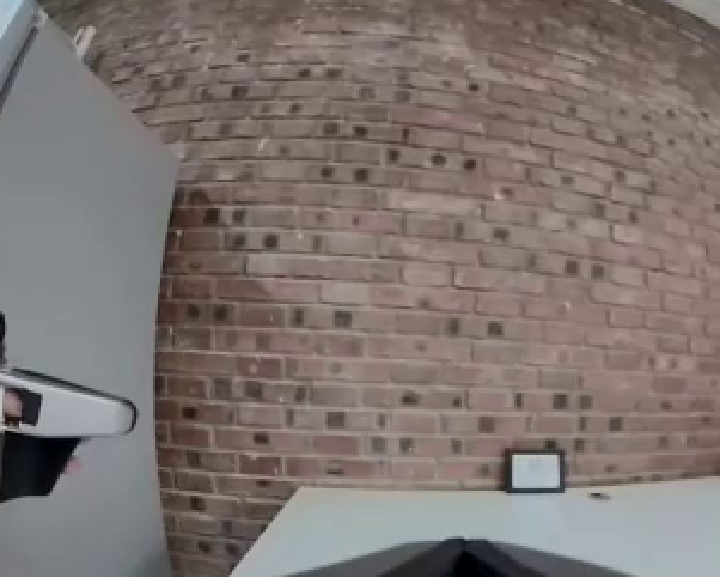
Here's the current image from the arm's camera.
measured depth of the spot at pixel x=374, y=104	95.7 cm
the spot at pixel x=479, y=290 distance from lens	84.7 cm
camera depth of the spot at pixel x=314, y=171	93.8 cm
